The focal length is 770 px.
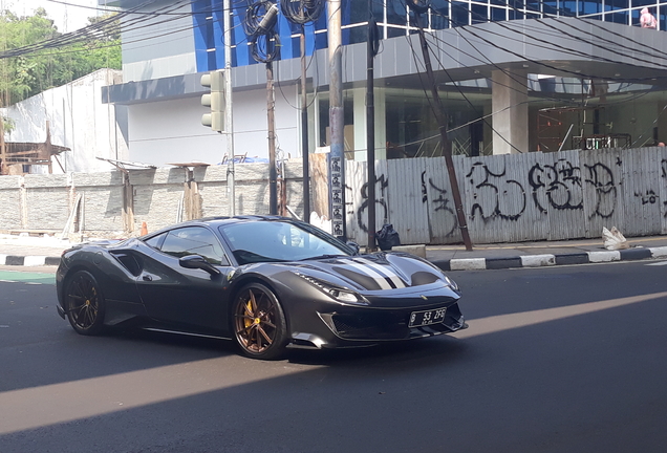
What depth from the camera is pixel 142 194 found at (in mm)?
22297

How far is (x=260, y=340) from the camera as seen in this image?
21.2 feet

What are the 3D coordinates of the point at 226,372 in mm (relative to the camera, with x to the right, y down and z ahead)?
(-860, 1170, 6152)

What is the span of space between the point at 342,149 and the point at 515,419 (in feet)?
35.8

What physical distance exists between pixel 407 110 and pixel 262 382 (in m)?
25.1

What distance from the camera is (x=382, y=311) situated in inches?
237

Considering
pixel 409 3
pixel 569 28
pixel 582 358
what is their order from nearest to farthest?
pixel 582 358 → pixel 409 3 → pixel 569 28

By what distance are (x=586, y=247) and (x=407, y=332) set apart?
1068 cm

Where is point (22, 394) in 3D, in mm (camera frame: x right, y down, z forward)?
(-2328, 1260, 5758)

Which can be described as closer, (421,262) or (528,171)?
(421,262)

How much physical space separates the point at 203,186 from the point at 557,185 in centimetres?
926

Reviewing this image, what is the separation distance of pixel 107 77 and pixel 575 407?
4135 centimetres

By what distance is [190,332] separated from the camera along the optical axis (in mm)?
7055

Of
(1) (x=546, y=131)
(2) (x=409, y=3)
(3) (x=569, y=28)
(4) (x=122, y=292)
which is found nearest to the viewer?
(4) (x=122, y=292)

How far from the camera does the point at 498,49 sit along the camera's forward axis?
23328 mm

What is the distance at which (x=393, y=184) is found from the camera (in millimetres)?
17578

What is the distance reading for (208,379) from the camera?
19.6 feet

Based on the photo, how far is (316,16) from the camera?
16.1 meters

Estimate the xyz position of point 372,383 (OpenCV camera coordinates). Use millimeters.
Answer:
(286, 1140, 5594)

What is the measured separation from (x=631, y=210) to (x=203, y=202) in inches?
428

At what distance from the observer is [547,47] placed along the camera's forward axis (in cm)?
2267

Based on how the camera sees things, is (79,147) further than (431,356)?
Yes

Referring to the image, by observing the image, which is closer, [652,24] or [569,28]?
[569,28]
